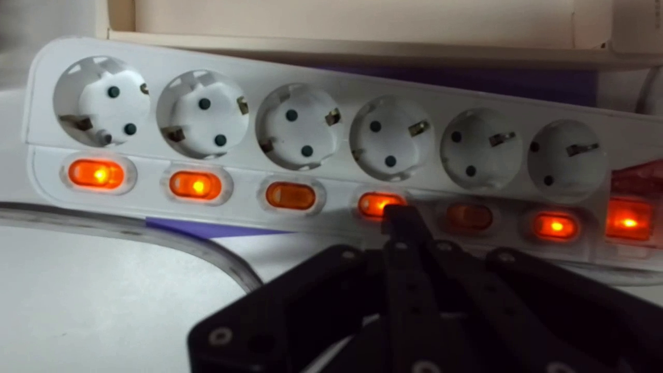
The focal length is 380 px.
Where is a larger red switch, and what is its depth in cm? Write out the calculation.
Location: (628, 220)
Edge pixels: (627, 239), (632, 200)
Apparent size = √((632 − 627)² + (239 − 200)²) = 39 px
True size ≈ 1.9 cm
Depth = focal length × true size / apparent size = 380 × 1.9 / 39 = 18.5 cm
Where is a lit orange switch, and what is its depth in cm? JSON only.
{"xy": [374, 204], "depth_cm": 17.4}
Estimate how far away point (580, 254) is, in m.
0.183
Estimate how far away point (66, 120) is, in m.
0.163
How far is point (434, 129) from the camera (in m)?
0.174
